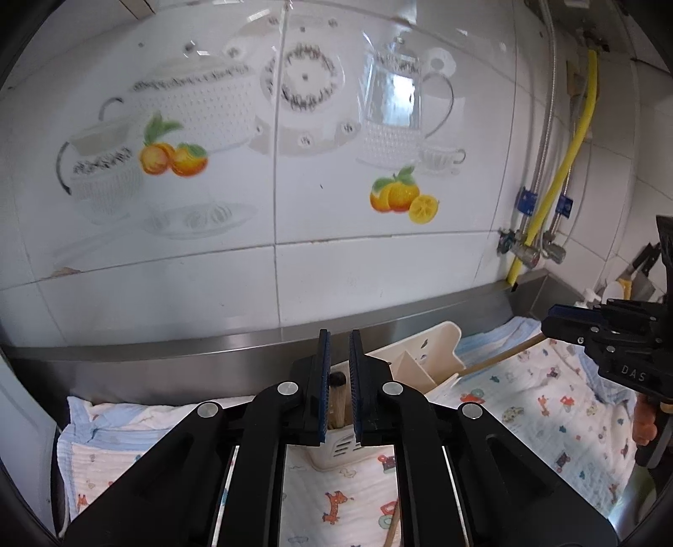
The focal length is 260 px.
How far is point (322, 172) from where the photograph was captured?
9.21 inches

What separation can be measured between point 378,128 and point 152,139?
21.3 centimetres

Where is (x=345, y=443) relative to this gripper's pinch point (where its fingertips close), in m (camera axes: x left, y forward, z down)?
(-0.006, 0.072, 0.124)

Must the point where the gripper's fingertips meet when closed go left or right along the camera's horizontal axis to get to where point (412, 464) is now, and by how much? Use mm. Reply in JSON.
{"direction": "right", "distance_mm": 18}

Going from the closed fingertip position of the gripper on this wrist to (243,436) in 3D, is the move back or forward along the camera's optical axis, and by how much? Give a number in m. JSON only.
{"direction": "back", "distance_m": 0.075}

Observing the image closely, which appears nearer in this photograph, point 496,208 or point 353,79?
point 353,79

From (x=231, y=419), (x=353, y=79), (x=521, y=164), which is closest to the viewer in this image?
(x=231, y=419)

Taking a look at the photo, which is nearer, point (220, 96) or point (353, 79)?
point (220, 96)

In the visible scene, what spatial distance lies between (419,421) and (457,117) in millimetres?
316

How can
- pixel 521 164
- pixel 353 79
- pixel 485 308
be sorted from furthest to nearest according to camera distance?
pixel 485 308, pixel 521 164, pixel 353 79

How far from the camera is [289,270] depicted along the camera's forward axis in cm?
27.5

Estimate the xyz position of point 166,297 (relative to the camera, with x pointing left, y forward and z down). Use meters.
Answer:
(0.187, 0.234, 0.028)

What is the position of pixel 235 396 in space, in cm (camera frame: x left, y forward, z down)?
(14.0, 30.2, 16.8)

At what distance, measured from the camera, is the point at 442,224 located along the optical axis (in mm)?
322

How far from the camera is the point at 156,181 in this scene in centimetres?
17.7

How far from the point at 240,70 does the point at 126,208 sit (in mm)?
160

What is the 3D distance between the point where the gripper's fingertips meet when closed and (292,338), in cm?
18.0

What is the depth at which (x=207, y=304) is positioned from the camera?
258 millimetres

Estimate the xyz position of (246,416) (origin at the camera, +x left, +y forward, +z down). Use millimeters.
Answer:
(27, 64, 42)

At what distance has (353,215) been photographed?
269 mm

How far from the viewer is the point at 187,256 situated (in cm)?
22.4

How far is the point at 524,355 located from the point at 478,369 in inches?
11.99

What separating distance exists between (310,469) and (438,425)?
0.889 feet

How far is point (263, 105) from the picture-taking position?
0.596 feet

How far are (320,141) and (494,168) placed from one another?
0.857 feet

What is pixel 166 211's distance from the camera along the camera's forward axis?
0.638 feet

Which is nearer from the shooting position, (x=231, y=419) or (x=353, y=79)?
(x=231, y=419)
